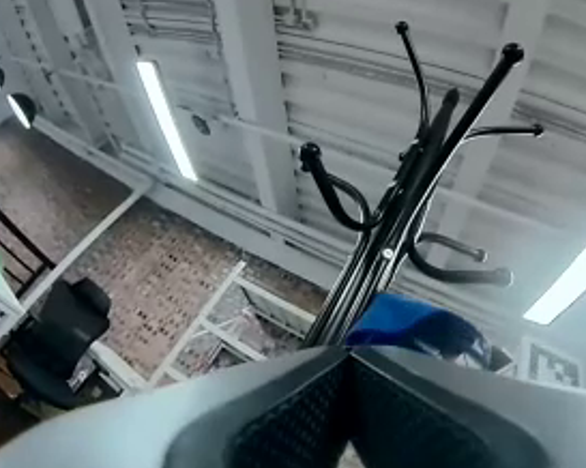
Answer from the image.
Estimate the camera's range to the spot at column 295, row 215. About 11.7 ft.
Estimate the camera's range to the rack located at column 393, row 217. About 1.1 ft.
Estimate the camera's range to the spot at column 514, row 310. About 8.6 ft.
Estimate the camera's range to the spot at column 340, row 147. About 8.3 ft.
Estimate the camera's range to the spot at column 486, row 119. About 4.7 ft.
